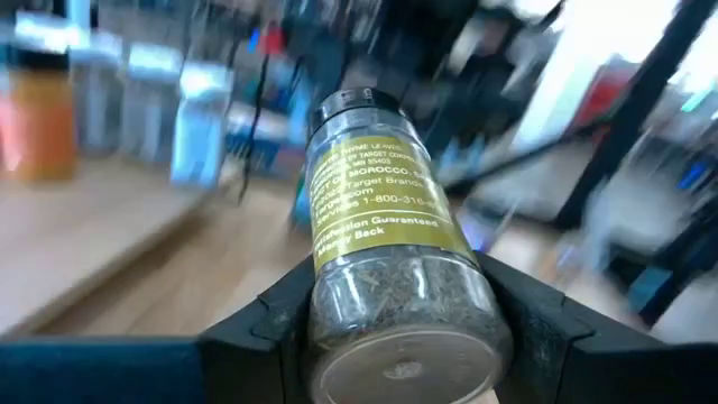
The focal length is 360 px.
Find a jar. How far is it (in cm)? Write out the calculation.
Pixel: (36, 99)
Endpoints: (38, 49), (38, 180)
Span in the image = 180 - 49 = 131 px
Real span: about 10.1 cm
Distance = focal length * real span / span in the image = 360 * 10.1 / 131 = 27.8 cm
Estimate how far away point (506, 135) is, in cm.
26.8
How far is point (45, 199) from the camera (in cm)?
28.3
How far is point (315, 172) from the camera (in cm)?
12.2
